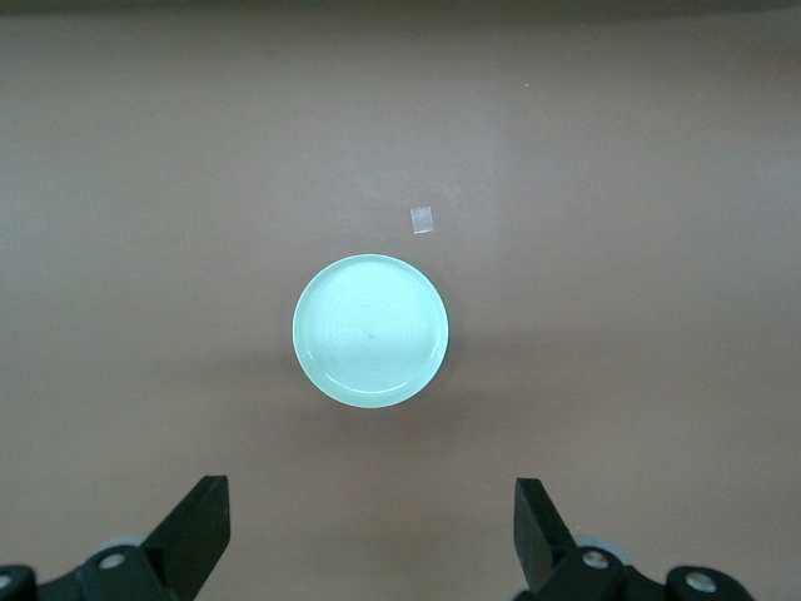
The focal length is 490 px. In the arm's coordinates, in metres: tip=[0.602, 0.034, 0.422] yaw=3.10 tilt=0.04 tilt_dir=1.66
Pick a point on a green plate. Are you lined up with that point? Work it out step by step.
Green plate: at (371, 318)
Where the gripper would land: (394, 312)
Gap right in the image ≈ -0.029 m
Gap up in the image ≈ -0.006 m
Image right, in the arm's axes = (cos(yaw), sin(yaw)) = (cos(3.10), sin(3.10)) = (-0.999, 0.042)
Image up, in the arm's axes = (-sin(yaw), cos(yaw)) = (-0.042, -0.999)
Move = gap right * image right + gap up * image up = -0.029 * (-0.999, 0.042) + (-0.006) * (-0.042, -0.999) = (0.029, 0.005) m
Target = tip + move = (0.602, 0.034) + (0.029, 0.005) = (0.631, 0.039) m
Length of the move = sqrt(0.029^2 + 0.005^2) = 0.029 m
Lined up (within 0.02 m)? 0.029 >= 0.02, so no
